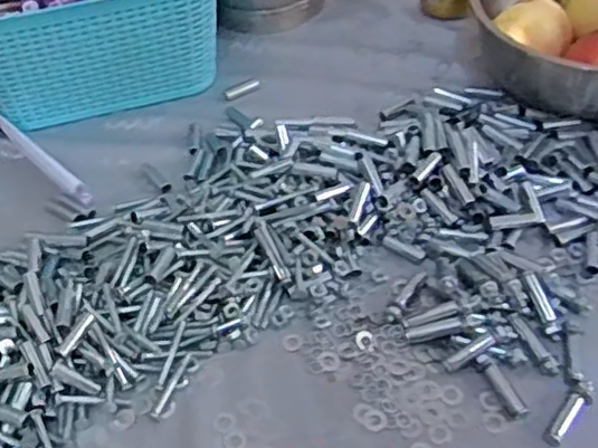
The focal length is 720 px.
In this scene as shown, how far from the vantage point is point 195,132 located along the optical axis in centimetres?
73.4

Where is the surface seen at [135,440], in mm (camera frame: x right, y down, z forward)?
(-118, 156, 503)

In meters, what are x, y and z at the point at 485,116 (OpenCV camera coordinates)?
(0.176, -0.102, 0.718)

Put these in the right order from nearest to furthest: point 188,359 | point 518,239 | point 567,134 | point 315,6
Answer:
point 188,359, point 518,239, point 567,134, point 315,6

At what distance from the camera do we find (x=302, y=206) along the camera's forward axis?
0.62 meters

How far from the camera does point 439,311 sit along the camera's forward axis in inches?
22.13

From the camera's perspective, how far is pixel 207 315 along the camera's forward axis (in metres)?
0.56

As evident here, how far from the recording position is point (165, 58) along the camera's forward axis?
28.83 inches

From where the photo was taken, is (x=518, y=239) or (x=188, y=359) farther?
(x=518, y=239)

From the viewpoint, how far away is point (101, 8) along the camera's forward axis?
2.212ft

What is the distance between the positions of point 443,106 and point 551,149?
0.363 feet

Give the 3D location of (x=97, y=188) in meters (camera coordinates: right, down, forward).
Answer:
(-0.194, -0.034, 0.675)

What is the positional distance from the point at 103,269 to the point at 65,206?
0.12 metres

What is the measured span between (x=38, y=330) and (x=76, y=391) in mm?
58

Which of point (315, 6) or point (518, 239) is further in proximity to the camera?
point (315, 6)

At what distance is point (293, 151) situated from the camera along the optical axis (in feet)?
2.18

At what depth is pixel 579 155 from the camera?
0.69 m

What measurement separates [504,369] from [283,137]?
282mm

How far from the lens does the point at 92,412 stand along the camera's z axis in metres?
0.52

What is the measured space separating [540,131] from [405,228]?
0.18m

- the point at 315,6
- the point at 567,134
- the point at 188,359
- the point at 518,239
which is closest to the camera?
the point at 188,359

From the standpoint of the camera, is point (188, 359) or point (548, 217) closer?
point (188, 359)

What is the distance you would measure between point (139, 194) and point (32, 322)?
175mm
